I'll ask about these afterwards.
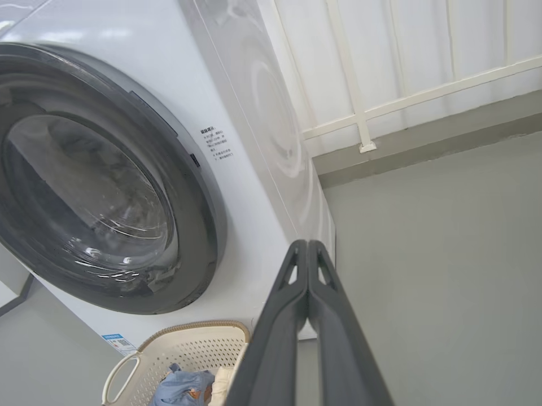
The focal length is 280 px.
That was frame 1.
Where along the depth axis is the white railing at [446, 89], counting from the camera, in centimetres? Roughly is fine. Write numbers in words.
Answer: one hundred one centimetres
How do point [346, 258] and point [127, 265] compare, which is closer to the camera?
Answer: point [127, 265]
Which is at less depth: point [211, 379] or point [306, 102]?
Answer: point [211, 379]
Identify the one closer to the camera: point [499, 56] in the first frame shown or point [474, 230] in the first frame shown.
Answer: point [474, 230] in the first frame shown
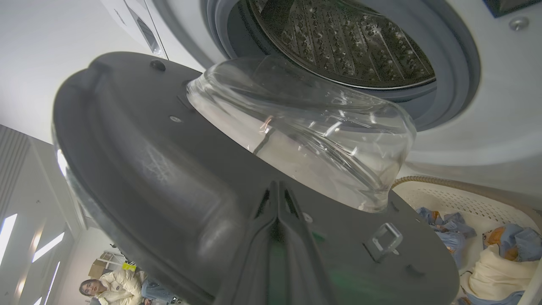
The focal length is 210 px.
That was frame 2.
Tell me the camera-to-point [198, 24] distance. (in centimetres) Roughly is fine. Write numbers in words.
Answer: twenty-eight centimetres
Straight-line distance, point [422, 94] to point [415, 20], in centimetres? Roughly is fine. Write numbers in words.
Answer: eighteen centimetres
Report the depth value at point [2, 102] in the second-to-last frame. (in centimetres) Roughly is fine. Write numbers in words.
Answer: forty centimetres
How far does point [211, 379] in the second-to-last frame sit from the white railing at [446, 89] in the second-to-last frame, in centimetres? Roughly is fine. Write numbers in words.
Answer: one hundred twenty-one centimetres
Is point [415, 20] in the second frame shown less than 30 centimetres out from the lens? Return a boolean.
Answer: true
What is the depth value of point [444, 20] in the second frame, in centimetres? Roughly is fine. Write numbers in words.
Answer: thirteen centimetres
